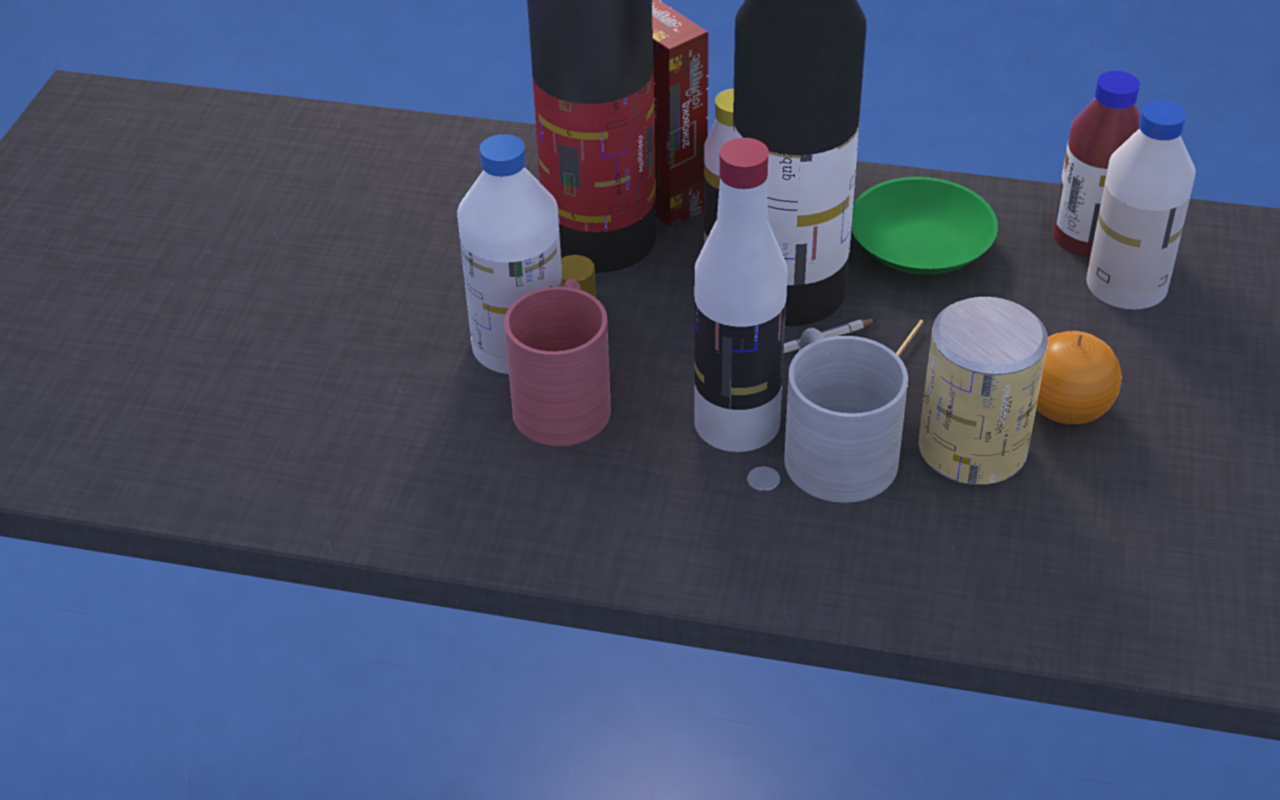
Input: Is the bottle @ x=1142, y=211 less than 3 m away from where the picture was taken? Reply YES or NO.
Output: YES
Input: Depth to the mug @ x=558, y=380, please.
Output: 1.22 m
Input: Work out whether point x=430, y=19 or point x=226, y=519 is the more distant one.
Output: Point x=430, y=19
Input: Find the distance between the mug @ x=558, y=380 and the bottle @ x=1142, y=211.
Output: 0.43 m
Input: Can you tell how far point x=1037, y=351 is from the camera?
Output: 1.17 m
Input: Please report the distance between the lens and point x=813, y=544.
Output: 1.20 m
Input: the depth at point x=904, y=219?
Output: 1.43 m
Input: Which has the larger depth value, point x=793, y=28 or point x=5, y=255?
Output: Point x=5, y=255
